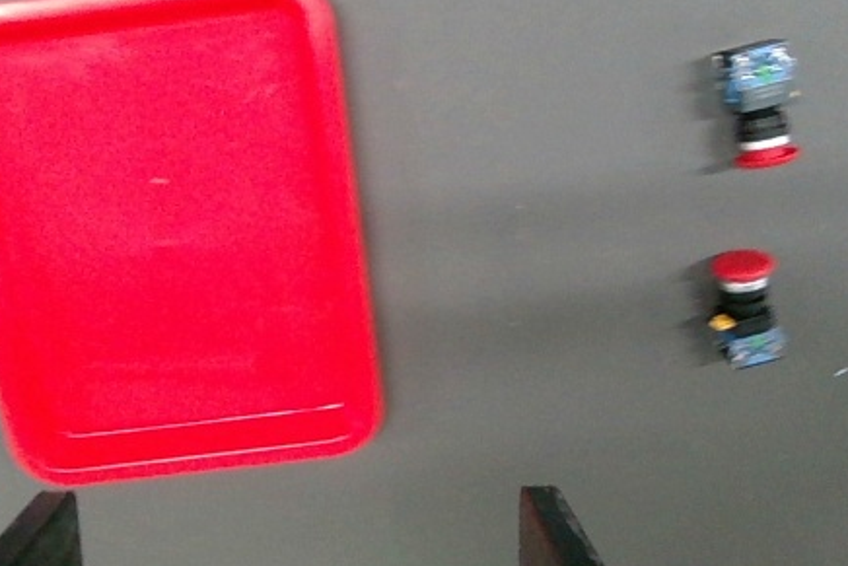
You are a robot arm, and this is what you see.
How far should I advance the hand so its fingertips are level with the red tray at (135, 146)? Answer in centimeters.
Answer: 34.6 cm
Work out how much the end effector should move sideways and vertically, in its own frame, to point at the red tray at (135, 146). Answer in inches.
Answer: 5.2 in to the left and 4.1 in up
